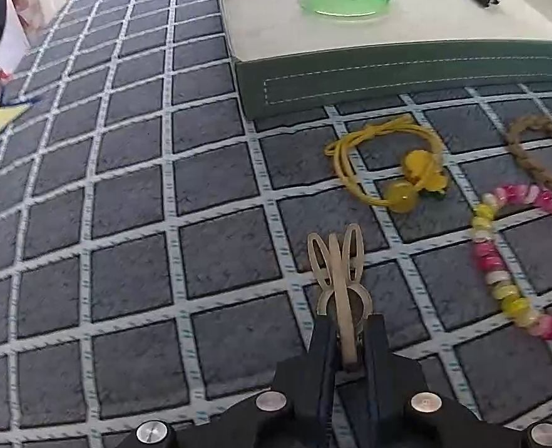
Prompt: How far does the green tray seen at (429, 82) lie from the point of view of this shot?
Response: 19.0 cm

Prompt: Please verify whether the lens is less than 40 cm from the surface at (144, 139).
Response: yes

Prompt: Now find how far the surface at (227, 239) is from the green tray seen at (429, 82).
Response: 13.7 cm

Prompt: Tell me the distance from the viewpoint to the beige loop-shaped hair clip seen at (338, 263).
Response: 14.1 cm

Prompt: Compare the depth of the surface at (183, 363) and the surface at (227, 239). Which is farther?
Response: the surface at (227, 239)

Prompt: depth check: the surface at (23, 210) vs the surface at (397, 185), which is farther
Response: the surface at (23, 210)

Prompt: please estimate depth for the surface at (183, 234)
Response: 15.9 cm

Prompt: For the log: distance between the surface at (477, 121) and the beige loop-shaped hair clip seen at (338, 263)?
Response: 11.7 cm

